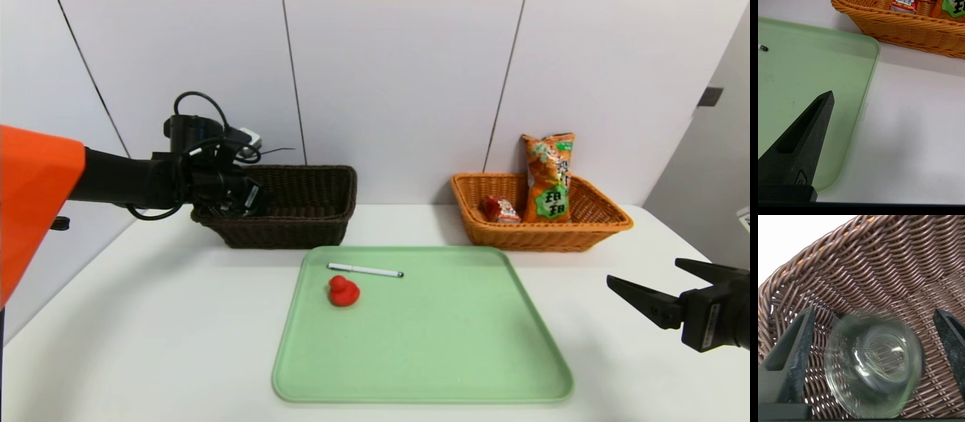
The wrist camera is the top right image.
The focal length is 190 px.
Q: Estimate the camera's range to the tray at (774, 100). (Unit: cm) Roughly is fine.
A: 31 cm
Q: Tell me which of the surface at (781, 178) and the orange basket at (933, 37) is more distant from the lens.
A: the orange basket at (933, 37)
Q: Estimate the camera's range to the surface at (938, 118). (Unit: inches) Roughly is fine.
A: 11 in
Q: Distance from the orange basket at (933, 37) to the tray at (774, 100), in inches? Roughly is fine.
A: 10 in
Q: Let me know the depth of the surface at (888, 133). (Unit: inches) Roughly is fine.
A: 11 in
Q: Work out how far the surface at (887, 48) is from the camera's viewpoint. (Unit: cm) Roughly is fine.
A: 34 cm
